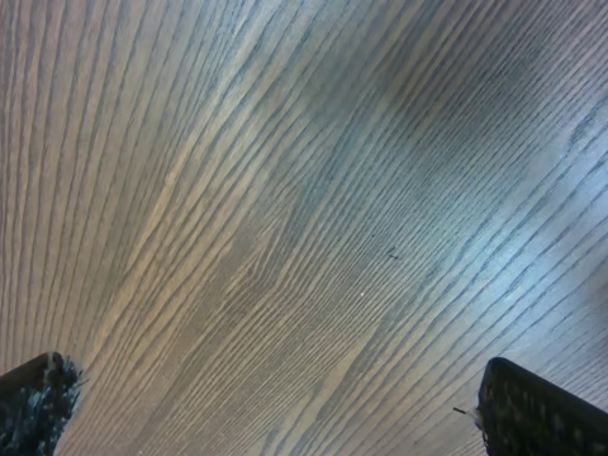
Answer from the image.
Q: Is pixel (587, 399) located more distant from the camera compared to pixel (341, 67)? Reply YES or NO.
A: YES
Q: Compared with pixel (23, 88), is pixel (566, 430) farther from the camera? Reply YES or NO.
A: NO
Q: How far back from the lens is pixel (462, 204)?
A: around 233 millimetres
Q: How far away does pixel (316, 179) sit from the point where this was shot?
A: around 238 millimetres
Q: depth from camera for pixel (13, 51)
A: around 227 millimetres
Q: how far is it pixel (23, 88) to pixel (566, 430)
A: around 294 millimetres
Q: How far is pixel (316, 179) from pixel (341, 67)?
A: around 62 millimetres
